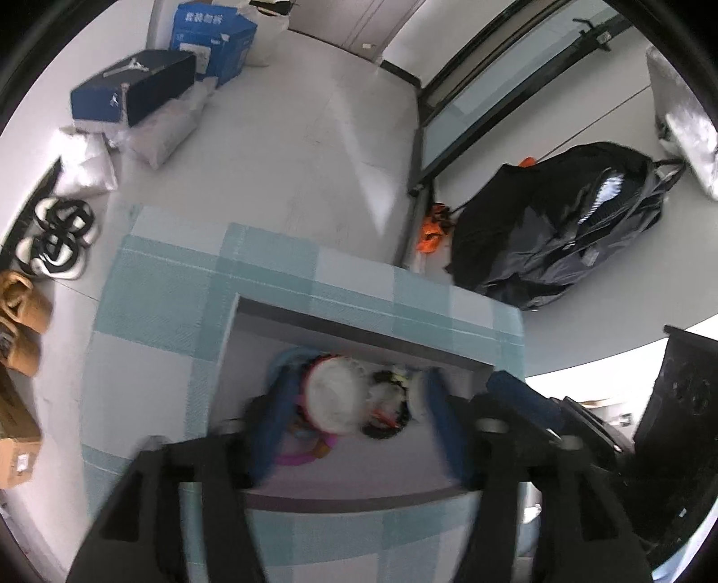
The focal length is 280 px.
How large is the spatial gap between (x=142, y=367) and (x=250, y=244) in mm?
115

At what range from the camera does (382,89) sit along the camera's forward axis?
1.322 meters

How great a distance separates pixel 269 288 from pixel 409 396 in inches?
5.14

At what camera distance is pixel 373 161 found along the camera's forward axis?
3.229ft

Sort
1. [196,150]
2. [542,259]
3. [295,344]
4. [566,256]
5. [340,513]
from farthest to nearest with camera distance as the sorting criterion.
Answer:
[196,150], [542,259], [566,256], [295,344], [340,513]

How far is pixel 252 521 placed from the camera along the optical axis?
128 mm

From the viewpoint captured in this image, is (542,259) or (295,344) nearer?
(295,344)

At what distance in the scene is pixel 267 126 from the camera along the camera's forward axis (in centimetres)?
79.2

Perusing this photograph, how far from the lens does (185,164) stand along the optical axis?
601 millimetres

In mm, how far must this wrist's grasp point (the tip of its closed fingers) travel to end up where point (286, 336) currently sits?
53

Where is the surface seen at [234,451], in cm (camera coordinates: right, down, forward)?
(-4.1, 4.8, 7.6)

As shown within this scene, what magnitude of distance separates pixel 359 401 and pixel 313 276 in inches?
3.80

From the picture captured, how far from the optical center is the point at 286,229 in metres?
0.709

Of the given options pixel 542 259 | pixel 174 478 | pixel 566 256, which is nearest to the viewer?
pixel 174 478

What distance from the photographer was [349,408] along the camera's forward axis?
163mm

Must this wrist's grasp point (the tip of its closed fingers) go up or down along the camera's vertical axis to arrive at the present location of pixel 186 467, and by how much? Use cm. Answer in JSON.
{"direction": "down", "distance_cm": 1.7}

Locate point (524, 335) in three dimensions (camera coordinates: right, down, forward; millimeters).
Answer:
(344, 62, 498)

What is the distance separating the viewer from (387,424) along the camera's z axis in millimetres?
188

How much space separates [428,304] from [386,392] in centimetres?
9.6

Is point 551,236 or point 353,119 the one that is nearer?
point 551,236

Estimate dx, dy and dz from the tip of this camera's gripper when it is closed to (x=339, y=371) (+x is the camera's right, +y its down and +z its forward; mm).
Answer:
(-11, 6, 37)

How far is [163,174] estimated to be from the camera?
1.830 feet

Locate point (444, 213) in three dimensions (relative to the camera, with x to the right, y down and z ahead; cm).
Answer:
(26.9, -29.0, 81.0)

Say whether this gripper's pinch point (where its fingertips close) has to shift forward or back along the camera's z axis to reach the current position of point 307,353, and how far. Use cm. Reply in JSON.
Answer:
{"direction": "forward", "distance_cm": 4.2}

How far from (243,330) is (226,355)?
0.020 m

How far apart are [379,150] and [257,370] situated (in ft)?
3.698

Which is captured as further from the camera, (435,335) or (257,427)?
(435,335)
